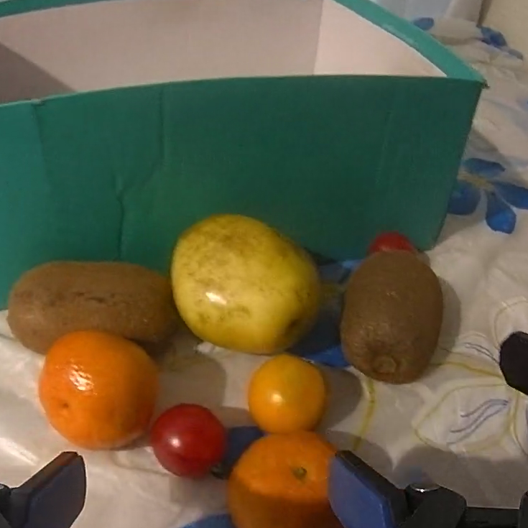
From one position equally far from both, which of the yellow pear or the red cherry tomato at (x=189, y=438) would still fit entirely in the frame at a tighter zoom?
=> The red cherry tomato
If the robot was trying to centre the kiwi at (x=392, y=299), did its aim overshoot to the right?
=> No
If a slot were cut just big enough for the red cherry tomato at (x=189, y=438) to pass through lying flat, could the yellow pear also pass through it?
=> No
After a horizontal flip of the image, would the yellow pear sit on the left side of the kiwi?
=> No
Would tapping the green box at (x=77, y=123) from the right move it closer to the middle of the image?
=> No
